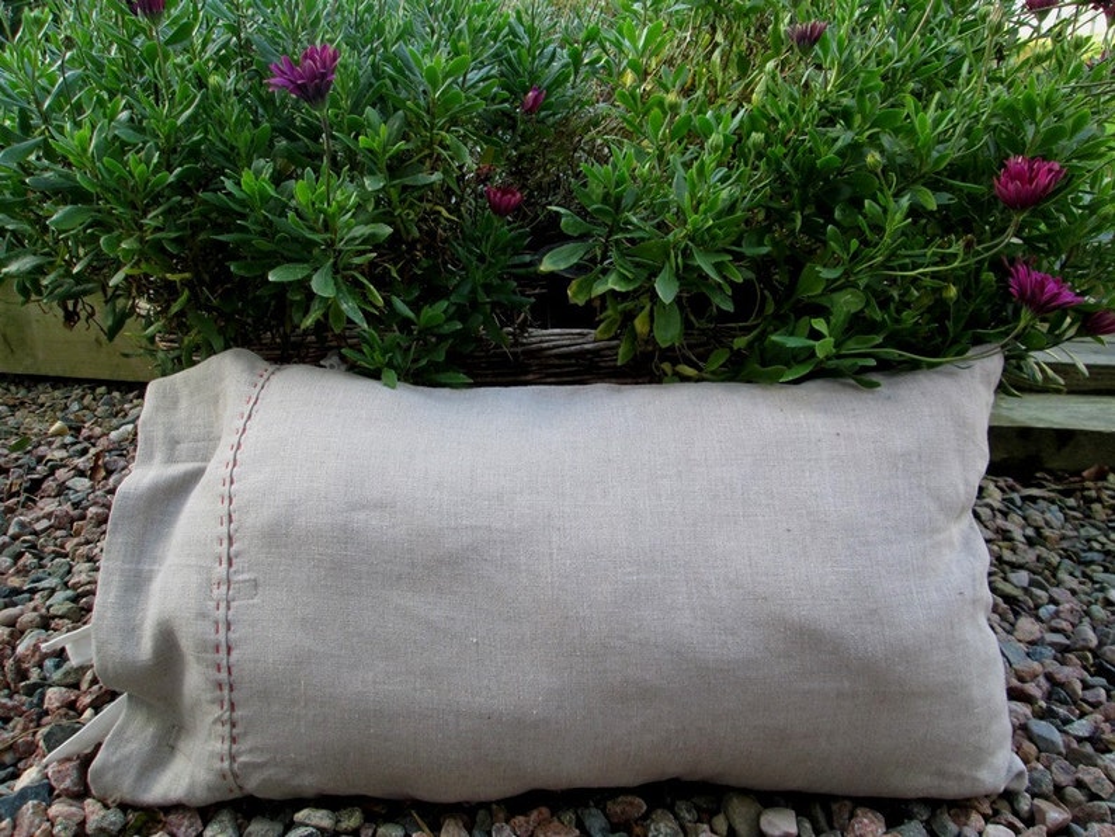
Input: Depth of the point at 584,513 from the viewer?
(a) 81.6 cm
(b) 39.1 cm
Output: a
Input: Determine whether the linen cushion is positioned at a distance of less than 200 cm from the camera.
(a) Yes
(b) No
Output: a
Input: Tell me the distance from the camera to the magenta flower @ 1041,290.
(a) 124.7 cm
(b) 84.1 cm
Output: b
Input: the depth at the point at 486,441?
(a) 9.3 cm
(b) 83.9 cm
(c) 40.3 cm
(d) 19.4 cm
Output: b
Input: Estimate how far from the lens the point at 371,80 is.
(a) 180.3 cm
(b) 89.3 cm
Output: b
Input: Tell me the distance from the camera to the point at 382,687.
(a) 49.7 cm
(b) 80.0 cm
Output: b
